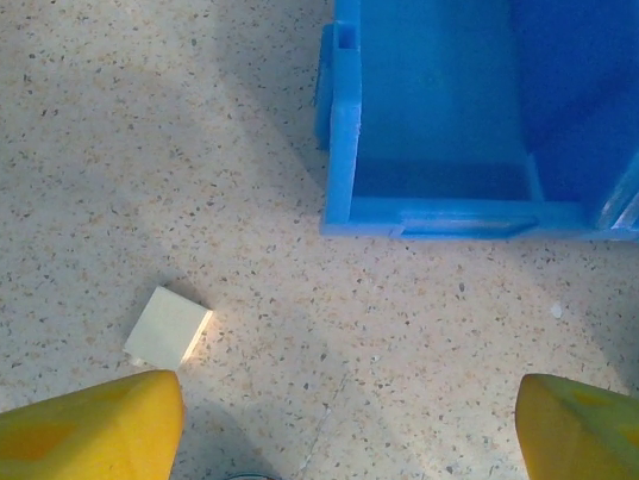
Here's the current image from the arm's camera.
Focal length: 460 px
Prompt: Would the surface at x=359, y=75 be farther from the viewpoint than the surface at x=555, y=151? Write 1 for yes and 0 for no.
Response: 0

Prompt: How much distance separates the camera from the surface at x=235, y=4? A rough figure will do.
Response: about 0.31 metres

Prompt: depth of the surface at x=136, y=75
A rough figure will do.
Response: about 0.29 metres

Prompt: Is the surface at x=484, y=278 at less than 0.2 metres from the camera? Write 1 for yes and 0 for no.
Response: 0

